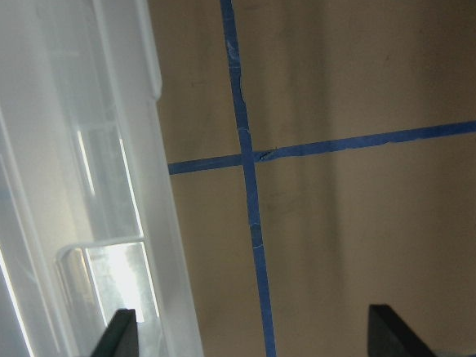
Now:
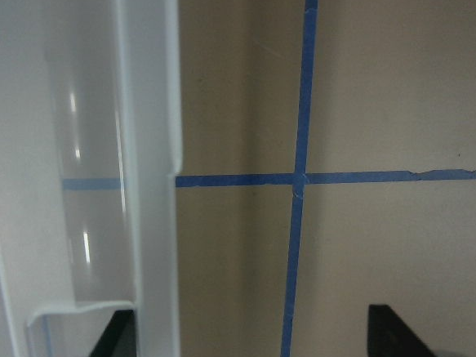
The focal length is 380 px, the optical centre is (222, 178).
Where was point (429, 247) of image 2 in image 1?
out of view
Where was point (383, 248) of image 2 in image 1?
out of view
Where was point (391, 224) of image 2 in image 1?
out of view
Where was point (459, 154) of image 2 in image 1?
out of view
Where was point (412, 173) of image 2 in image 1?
out of view
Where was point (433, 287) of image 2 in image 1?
out of view
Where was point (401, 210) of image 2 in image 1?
out of view
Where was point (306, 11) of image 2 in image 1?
out of view
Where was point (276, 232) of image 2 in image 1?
out of view
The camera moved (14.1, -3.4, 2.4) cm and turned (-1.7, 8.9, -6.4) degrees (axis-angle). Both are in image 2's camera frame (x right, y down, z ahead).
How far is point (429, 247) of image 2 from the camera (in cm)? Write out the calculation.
Same point in image 1: out of view, so can't triangulate
Depth ≈ 37.1 cm
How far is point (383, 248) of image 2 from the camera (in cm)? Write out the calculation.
Same point in image 1: out of view, so can't triangulate
Depth ≈ 36.5 cm
